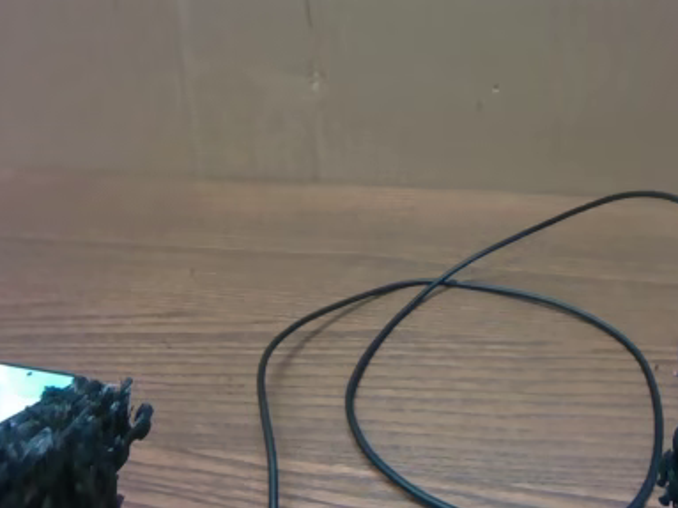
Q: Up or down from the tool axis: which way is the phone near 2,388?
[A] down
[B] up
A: A
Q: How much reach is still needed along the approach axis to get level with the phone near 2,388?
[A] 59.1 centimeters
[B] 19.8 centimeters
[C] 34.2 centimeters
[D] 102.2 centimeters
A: B
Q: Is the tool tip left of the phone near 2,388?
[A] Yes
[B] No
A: B
